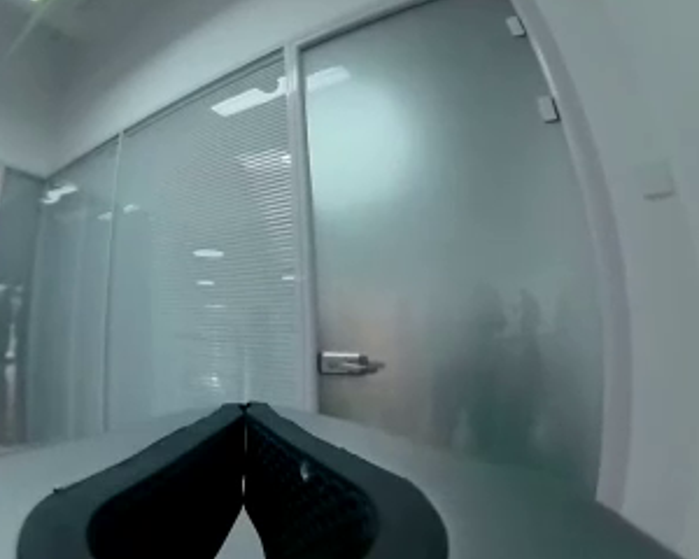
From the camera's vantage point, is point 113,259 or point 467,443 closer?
point 467,443

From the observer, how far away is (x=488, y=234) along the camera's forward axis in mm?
1026

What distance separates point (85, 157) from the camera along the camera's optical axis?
178.4 centimetres

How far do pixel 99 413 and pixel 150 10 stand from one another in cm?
261.1

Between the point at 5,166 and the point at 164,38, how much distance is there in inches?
63.27

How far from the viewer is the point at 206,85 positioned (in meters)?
1.389

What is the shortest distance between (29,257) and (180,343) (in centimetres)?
177.5

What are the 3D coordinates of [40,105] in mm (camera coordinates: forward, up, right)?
(1893, 1408, -2428)

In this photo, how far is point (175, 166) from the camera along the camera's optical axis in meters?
1.448

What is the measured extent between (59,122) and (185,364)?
94.50 inches

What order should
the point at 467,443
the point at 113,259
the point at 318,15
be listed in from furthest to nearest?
the point at 113,259 → the point at 318,15 → the point at 467,443

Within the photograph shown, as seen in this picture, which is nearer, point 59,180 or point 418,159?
point 418,159

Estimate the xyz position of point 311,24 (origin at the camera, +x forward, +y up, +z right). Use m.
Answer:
(1.238, 1.041, -0.099)

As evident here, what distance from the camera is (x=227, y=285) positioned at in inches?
50.83

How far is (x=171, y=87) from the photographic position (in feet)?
4.944

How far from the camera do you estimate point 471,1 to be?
1.054 meters

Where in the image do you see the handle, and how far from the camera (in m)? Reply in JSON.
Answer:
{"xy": [350, 364], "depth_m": 1.132}

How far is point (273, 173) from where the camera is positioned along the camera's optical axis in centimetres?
125.5
